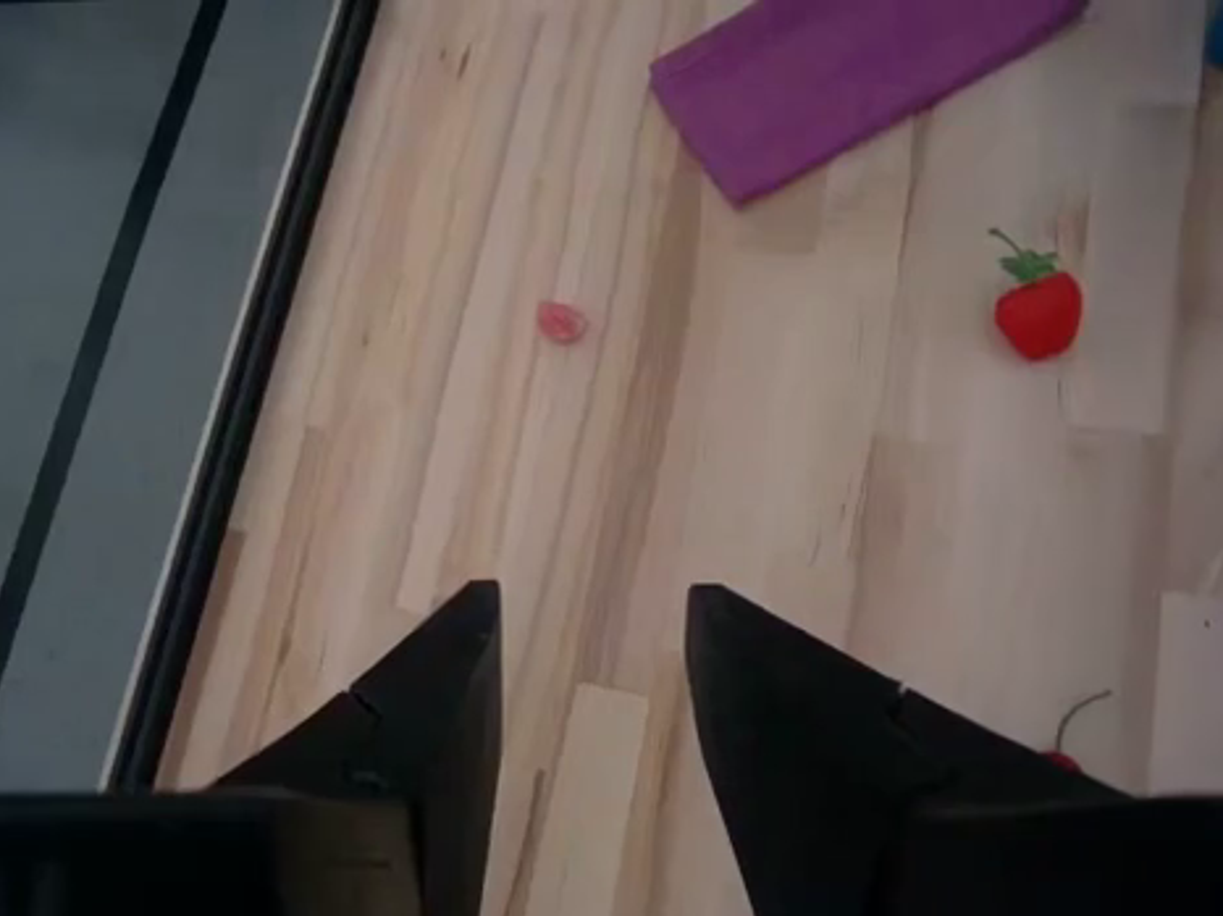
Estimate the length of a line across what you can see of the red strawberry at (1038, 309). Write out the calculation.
Real span ≈ 5.4 cm
Edges: (1035, 253), (1042, 358)
Apparent span = √((1042 − 1035)² + (358 − 253)²) = 105 px
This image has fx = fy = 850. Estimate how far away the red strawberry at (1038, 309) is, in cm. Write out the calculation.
Distance from the camera = focal length × real span / apparent span = 850 × 5.4 / 105 = 43.7 cm
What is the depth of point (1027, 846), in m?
0.05
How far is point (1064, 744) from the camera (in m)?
0.40
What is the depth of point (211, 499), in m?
0.55
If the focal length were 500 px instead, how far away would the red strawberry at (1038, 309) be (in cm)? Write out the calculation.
Distance from the camera = focal length × real span / apparent span = 500 × 5.4 / 105 = 25.7 cm
